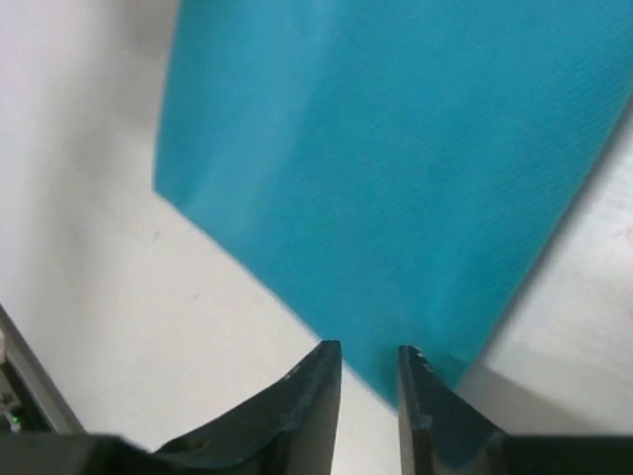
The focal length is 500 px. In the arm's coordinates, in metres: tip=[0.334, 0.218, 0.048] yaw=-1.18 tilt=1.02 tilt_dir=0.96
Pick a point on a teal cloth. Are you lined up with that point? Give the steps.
Teal cloth: pixel (385, 149)
Spot straight below the gripper: (430, 345)
Gap right in the image ≈ -0.017 m
Gap up in the image ≈ 0.069 m
Image right, in the arm's axes = (cos(yaw), sin(yaw)) = (cos(-1.18), sin(-1.18)) = (0.381, -0.925)
Image up, in the arm's axes = (-sin(yaw), cos(yaw)) = (0.925, 0.381)
Move = gap right · image right + gap up · image up = -0.017 · (0.381, -0.925) + 0.069 · (0.925, 0.381) = (0.057, 0.042) m
Target = tip + move = (0.334, 0.218) + (0.057, 0.042) = (0.391, 0.260) m
Distance to move = √(0.057² + 0.042²) = 0.071 m
Lined up (within 0.02 m)? 0.071 ≥ 0.02, so no
